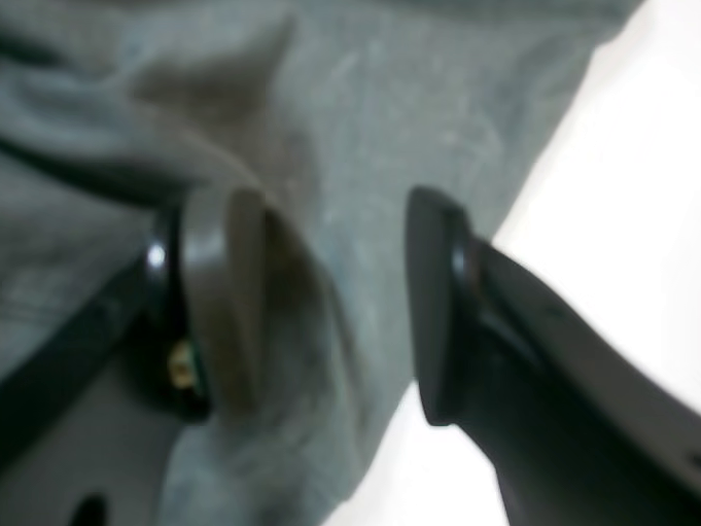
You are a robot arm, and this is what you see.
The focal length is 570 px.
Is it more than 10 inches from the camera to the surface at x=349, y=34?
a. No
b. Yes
a
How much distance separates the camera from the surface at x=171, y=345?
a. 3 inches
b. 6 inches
a
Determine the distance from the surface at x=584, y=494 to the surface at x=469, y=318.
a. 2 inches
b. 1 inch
b
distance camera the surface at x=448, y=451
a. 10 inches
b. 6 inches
b
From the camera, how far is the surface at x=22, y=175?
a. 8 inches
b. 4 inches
b
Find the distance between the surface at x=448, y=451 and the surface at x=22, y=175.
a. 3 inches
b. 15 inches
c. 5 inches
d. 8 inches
c
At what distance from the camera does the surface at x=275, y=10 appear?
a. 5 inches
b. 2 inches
a
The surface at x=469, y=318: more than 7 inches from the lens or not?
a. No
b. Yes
a
